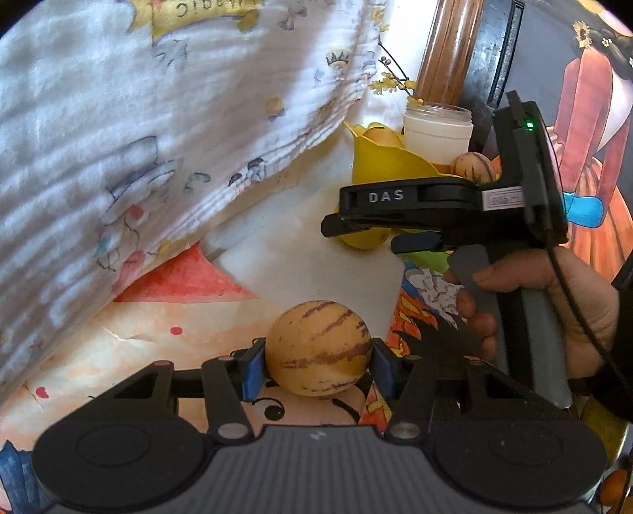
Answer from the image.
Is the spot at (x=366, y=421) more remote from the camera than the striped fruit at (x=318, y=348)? Yes
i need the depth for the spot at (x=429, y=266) 0.290 metres
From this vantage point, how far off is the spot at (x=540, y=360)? 0.123 metres
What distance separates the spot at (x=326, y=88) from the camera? 0.204 metres
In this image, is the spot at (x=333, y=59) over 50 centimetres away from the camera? No
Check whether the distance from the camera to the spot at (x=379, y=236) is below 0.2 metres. No
